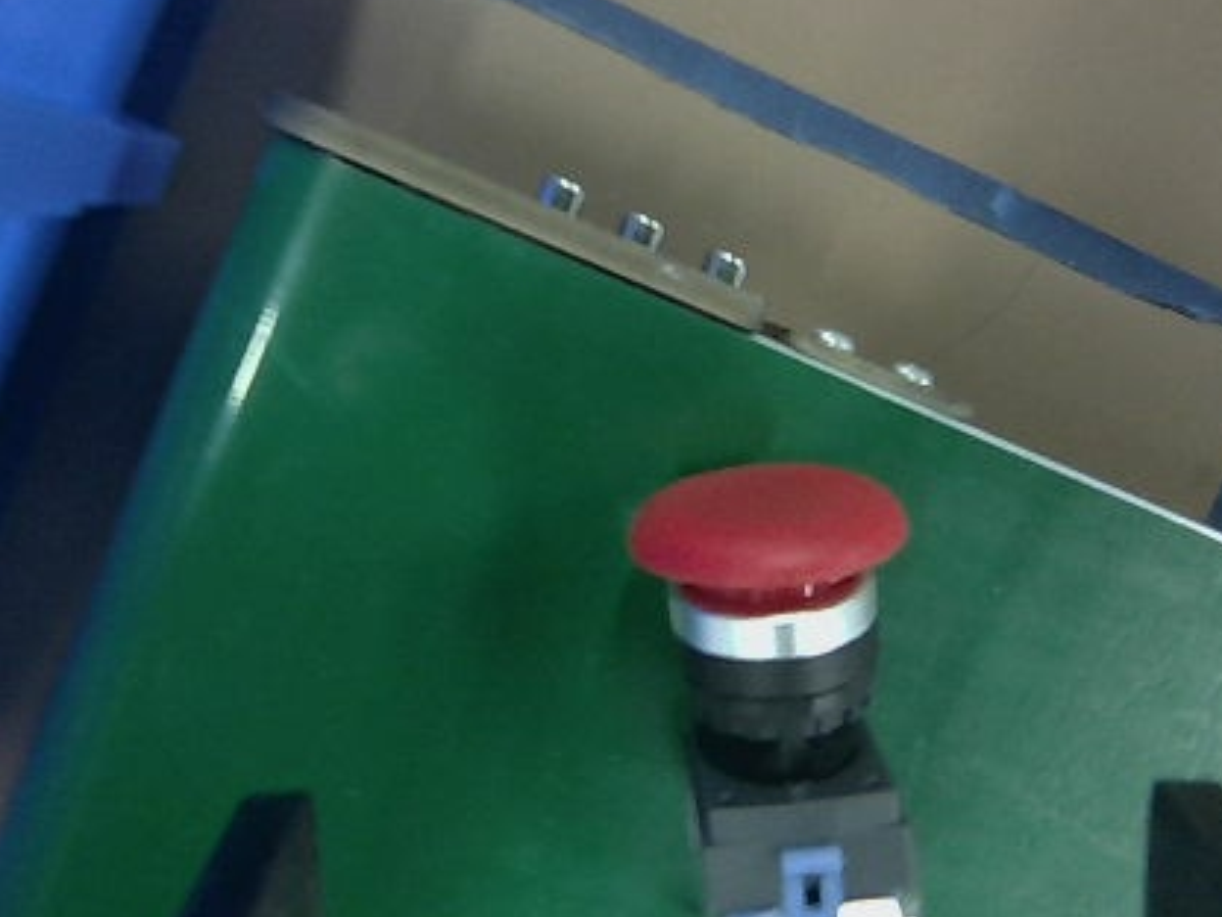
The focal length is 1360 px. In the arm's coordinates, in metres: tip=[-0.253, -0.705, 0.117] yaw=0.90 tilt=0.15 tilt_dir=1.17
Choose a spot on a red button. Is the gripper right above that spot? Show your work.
Red button: pixel (768, 536)
Where the gripper would land: (646, 674)
Offset right in the image ~ 0.017 m
Offset up in the image ~ 0.024 m
Image right, in the arm's axes = (cos(yaw), sin(yaw)) = (cos(0.90), sin(0.90)) = (0.622, 0.783)
Image up, in the arm's axes = (-sin(yaw), cos(yaw)) = (-0.783, 0.622)
Move = offset right * image right + offset up * image up = 0.017 * (0.622, 0.783) + 0.024 * (-0.783, 0.622) = (-0.008, 0.028) m
Target = tip + move = (-0.253, -0.705) + (-0.008, 0.028) = (-0.261, -0.677) m
Length of the move = sqrt((-0.008)**2 + 0.028**2) = 0.029 m
Lined up (within 0.02 m)? 0.029 >= 0.02, so no
